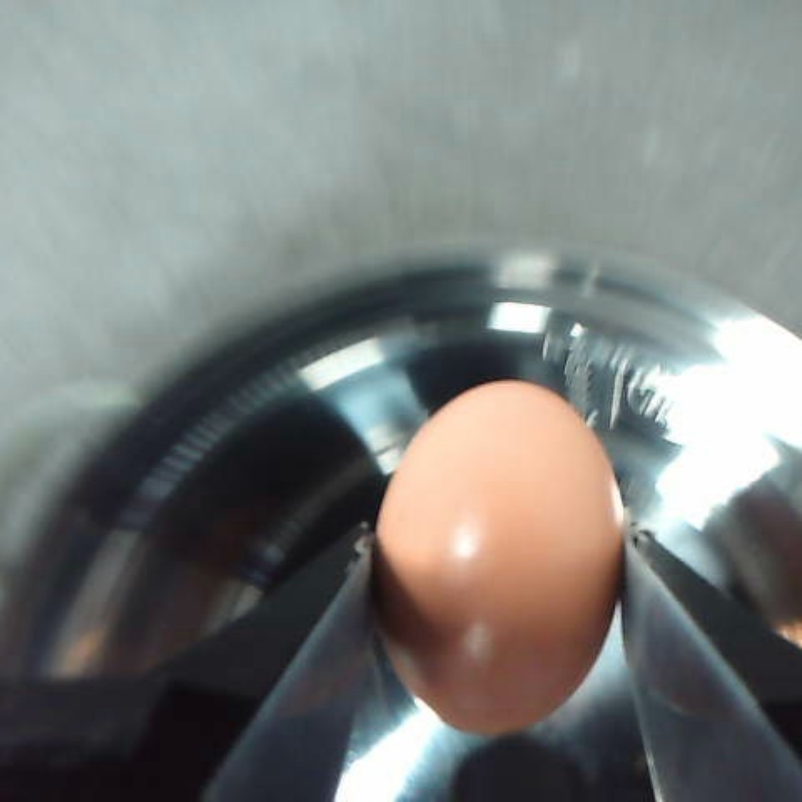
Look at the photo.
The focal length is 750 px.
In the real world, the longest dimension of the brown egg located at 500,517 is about 58 mm.
